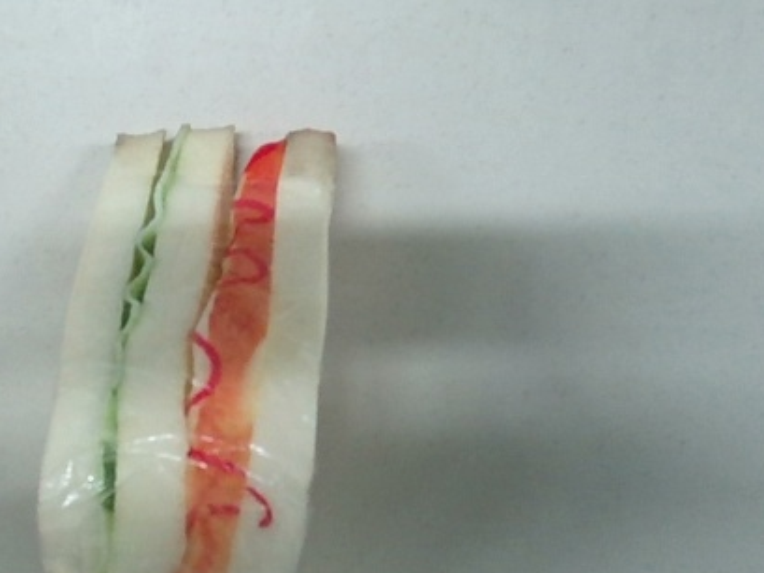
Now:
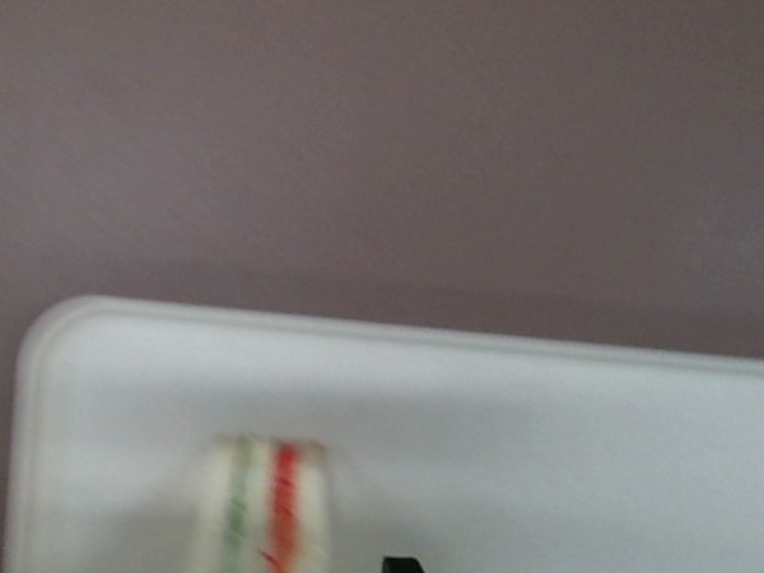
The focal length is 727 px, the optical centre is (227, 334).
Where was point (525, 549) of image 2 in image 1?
[722, 290]
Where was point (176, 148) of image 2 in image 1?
out of view
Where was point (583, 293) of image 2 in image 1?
out of view
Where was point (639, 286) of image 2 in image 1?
out of view
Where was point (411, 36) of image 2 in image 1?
out of view
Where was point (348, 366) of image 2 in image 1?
out of view
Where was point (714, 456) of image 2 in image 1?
out of view
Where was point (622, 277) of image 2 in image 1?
out of view
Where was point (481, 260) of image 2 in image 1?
out of view
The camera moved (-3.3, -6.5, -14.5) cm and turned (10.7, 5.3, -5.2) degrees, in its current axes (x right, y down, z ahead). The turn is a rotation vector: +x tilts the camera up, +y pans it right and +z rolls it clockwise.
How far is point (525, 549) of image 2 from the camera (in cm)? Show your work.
In image 1: (722, 290)
Lens distortion: small
Without the rotation = (722, 290) rotated by (-10.7, -5.3, 5.2) degrees = (630, 465)
Shift in x = 630 - 525 = 105 px
Pixels from centre = 630 - 227 = 403 px
Depth = (focal length · move right - pixels from centre · move ahead) / shift = (727 · (-3.3) - 403 · (-14.5)) / 105 = (-2399.1 - (-5843.5)) / 105 = 3444.4 / 105 = 32.8 cm
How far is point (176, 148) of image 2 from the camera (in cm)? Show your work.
In image 1: out of view, so can't triangulate
Depth ≈ 31.6 cm
